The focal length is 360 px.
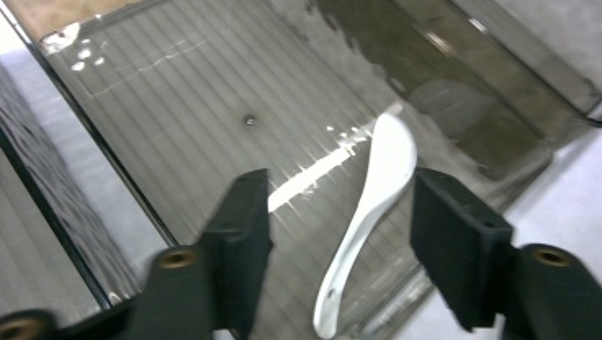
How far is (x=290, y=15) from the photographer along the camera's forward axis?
267 millimetres

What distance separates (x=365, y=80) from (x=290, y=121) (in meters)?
0.06

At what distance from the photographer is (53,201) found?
0.418 feet

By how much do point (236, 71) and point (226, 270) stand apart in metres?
0.19

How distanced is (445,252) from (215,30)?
9.10 inches

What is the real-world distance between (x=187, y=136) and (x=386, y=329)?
0.16 m

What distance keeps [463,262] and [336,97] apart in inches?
7.27

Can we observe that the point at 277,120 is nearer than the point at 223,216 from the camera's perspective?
No

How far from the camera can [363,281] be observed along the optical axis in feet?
0.64

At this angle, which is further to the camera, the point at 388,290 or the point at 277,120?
the point at 277,120

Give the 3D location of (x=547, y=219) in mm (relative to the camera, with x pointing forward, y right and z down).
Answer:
(228, 164, 33)

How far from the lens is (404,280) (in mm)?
200

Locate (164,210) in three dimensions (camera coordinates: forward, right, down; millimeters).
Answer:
(198, -75, 22)

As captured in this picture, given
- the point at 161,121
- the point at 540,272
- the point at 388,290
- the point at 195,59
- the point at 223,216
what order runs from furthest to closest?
the point at 195,59, the point at 161,121, the point at 388,290, the point at 223,216, the point at 540,272

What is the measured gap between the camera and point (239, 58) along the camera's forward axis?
0.815 ft

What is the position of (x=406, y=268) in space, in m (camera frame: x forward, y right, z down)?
(0.203, 0.061, 0.057)

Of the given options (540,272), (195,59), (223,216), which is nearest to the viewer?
(540,272)

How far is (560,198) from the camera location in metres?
0.24

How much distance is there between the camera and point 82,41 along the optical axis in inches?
9.32

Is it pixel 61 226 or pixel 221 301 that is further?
pixel 61 226

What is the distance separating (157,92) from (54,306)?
131 mm

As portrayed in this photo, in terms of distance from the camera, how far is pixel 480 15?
0.980 feet

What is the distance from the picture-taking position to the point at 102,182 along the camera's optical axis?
0.661 ft
